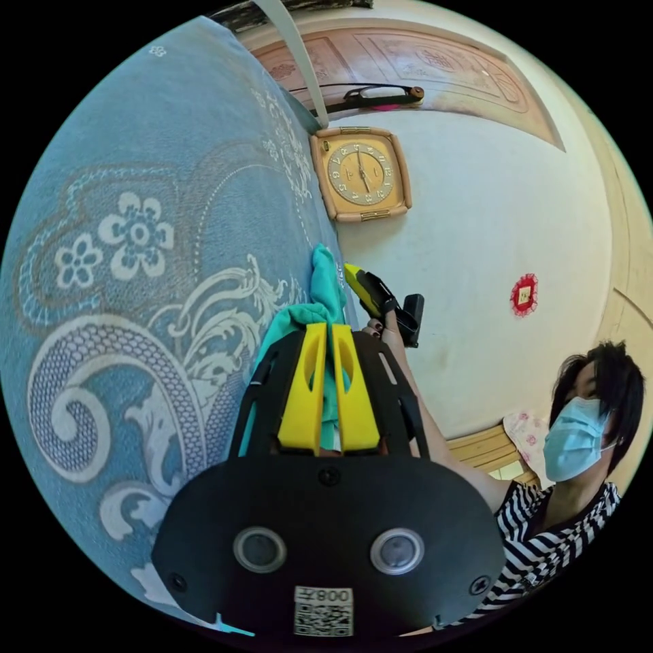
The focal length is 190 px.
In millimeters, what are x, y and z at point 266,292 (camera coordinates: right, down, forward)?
(-55, -36, 162)

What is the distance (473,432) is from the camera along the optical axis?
5.176ft

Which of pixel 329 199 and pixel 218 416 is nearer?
pixel 218 416

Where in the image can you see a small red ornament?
(524,294)

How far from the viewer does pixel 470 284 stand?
2.723ft

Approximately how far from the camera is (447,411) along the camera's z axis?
4.529ft

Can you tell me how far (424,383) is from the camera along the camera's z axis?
4.000 feet

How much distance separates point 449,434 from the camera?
159.7 cm

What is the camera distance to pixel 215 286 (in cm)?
9.8

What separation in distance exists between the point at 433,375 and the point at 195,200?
4.605 ft

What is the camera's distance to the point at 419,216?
2.327 ft

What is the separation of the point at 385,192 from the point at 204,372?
2.789ft

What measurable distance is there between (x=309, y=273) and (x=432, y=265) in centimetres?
77.3

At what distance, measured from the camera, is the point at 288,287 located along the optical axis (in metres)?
0.210

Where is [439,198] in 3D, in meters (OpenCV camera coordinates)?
(0.494, -0.603, 0.649)

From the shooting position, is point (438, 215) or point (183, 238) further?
point (438, 215)

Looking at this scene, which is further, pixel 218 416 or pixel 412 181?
pixel 412 181

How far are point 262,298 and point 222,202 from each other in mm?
82
